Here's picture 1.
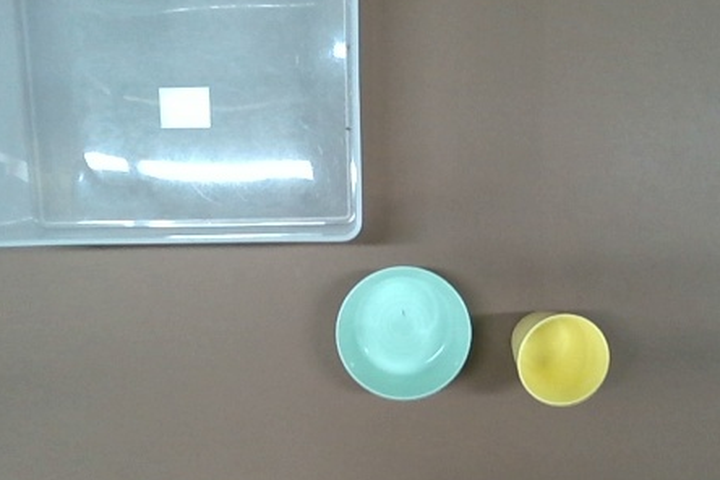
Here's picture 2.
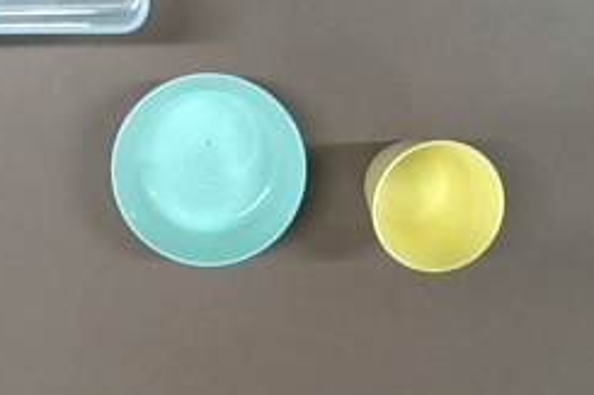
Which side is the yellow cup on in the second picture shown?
Right

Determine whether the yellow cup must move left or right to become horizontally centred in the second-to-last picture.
Left

